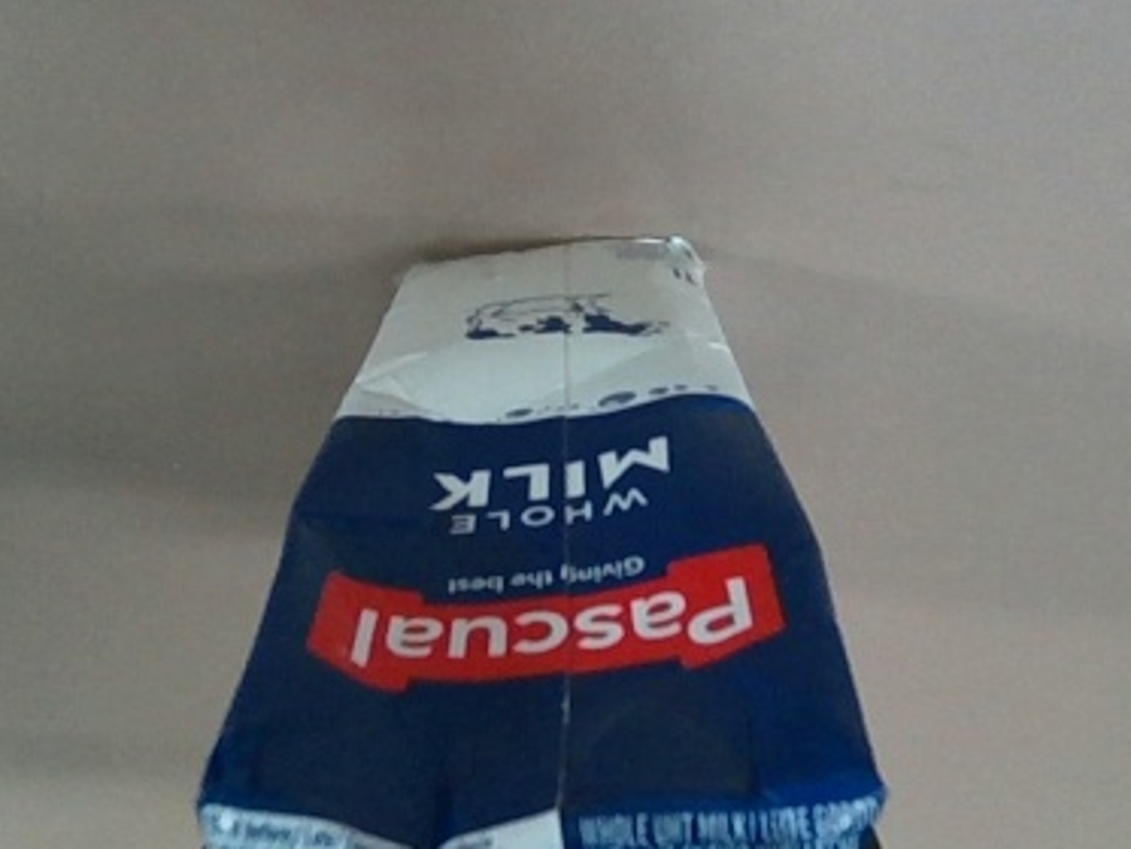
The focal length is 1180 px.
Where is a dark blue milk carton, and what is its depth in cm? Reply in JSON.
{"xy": [544, 750], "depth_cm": 11.7}
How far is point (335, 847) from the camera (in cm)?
10.8
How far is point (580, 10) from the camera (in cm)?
26.9
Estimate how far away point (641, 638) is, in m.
0.133
